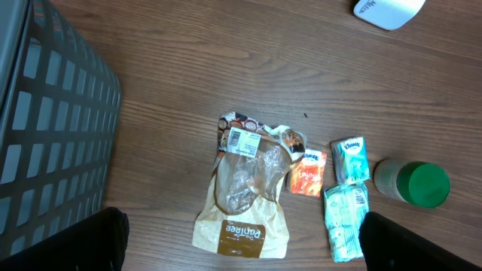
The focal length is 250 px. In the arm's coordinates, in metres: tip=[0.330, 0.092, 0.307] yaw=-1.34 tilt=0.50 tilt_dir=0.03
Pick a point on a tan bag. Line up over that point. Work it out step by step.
Tan bag: pixel (239, 226)
Spot straight below the gripper: (221, 163)
Offset right in the image ≈ 0.029 m
Offset up in the image ≈ -0.094 m
Image right, in the arm's axes = (cos(yaw), sin(yaw)) = (cos(-1.34), sin(-1.34)) = (0.229, -0.973)
Image up, in the arm's axes = (-sin(yaw), cos(yaw)) = (0.973, 0.229)
Move = offset right * image right + offset up * image up = 0.029 * (0.229, -0.973) + (-0.094) * (0.973, 0.229) = (-0.085, -0.050) m
New position = tip + move = (0.330, 0.092) + (-0.085, -0.050) = (0.245, 0.042) m
Distance to move = sqrt((-0.085)^2 + (-0.050)^2) = 0.099 m
Already lined up (within 0.02 m)? 0.099 >= 0.02, so no
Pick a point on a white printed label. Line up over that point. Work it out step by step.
White printed label: pixel (243, 140)
Spot straight below the gripper: (221, 163)
Offset right in the image ≈ 0.034 m
Offset up in the image ≈ 0.037 m
Image right, in the arm's axes = (cos(yaw), sin(yaw)) = (cos(-1.34), sin(-1.34)) = (0.229, -0.973)
Image up, in the arm's axes = (-sin(yaw), cos(yaw)) = (0.973, 0.229)
Move = offset right * image right + offset up * image up = 0.034 * (0.229, -0.973) + 0.037 * (0.973, 0.229) = (0.044, -0.025) m
New position = tip + move = (0.330, 0.092) + (0.044, -0.025) = (0.374, 0.067) m
Distance to move = sqrt(0.044^2 + (-0.025)^2) = 0.051 m
Already lined up (within 0.02 m)? 0.051 >= 0.02, so no
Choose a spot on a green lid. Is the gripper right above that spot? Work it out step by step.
Green lid: pixel (424, 181)
Spot straight below the gripper: (221, 163)
Offset right in the image ≈ 0.292 m
Offset up in the image ≈ -0.021 m
Image right, in the arm's axes = (cos(yaw), sin(yaw)) = (cos(-1.34), sin(-1.34)) = (0.229, -0.973)
Image up, in the arm's axes = (-sin(yaw), cos(yaw)) = (0.973, 0.229)
Move = offset right * image right + offset up * image up = 0.292 * (0.229, -0.973) + (-0.021) * (0.973, 0.229) = (0.046, -0.289) m
New position = tip + move = (0.330, 0.092) + (0.046, -0.289) = (0.376, -0.197) m
Distance to move = sqrt(0.046^2 + (-0.289)^2) = 0.293 m
Lined up (within 0.02 m)? 0.293 >= 0.02, so no
